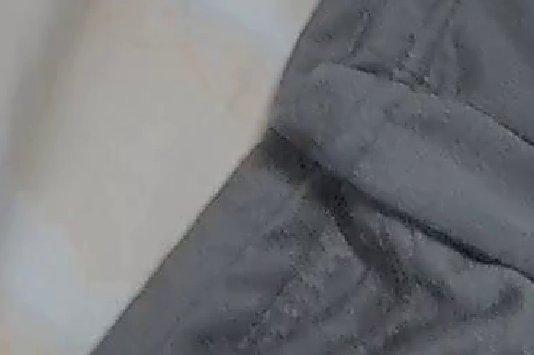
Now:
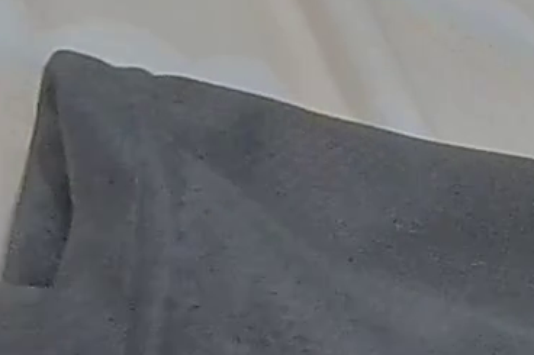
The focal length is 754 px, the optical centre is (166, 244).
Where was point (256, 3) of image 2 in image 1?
out of view
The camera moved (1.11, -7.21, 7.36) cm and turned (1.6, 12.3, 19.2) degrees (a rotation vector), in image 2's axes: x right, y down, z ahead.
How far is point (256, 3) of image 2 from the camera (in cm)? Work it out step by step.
Match in image 1: out of view, so can't triangulate
Depth ≈ 15.7 cm
